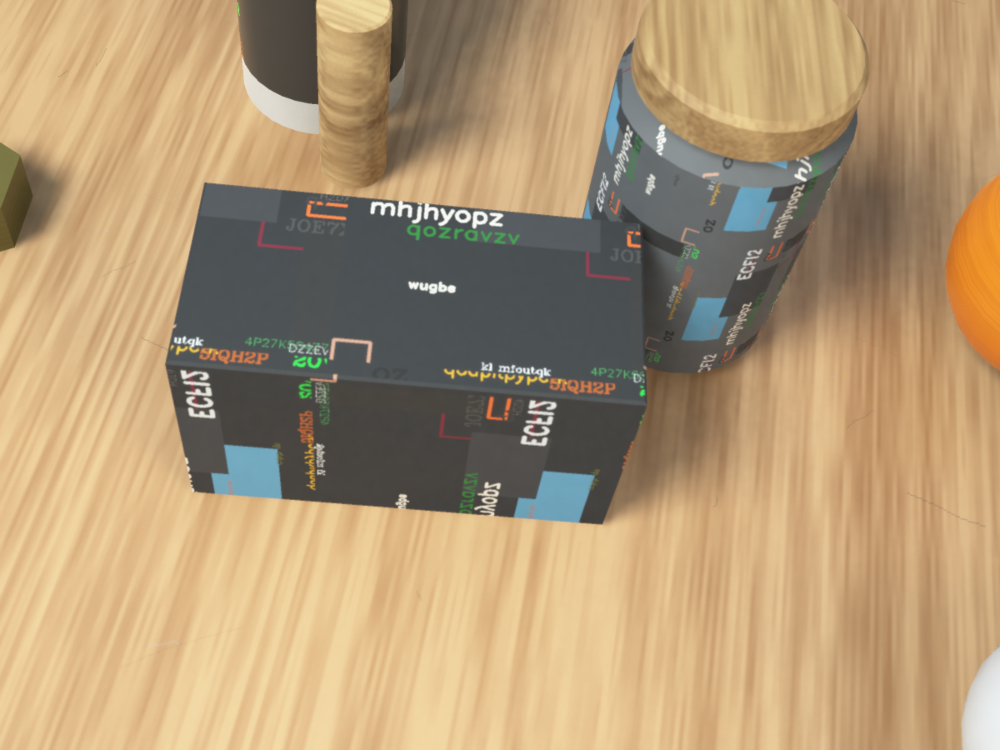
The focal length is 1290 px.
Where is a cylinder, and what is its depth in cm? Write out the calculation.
Pixel: (353, 89)
Edge pixels: (318, 94), (388, 94)
Span in pixels = 388 − 318 = 70 px
Actual span ≈ 2.2 cm
Distance = focal length × actual span ÷ span in pixels = 1290 × 2.2 ÷ 70 = 40.5 cm
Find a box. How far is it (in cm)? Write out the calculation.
Pixel: (408, 354)
Edge pixels: (172, 334), (645, 379)
Span in pixels = √((645 − 172)² + (379 − 334)²) = 475 px
Actual span ≈ 12.1 cm
Distance = focal length × actual span ÷ span in pixels = 1290 × 12.1 ÷ 475 = 32.9 cm
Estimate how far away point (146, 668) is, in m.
0.350
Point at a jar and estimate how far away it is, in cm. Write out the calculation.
Pixel: (725, 160)
Edge pixels: (598, 149), (822, 204)
Span in pixels = √((822 − 598)² + (204 − 149)²) = 231 px
Actual span ≈ 6.5 cm
Distance = focal length × actual span ÷ span in pixels = 1290 × 6.5 ÷ 231 = 36.3 cm
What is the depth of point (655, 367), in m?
0.411
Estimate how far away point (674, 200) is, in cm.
34.9
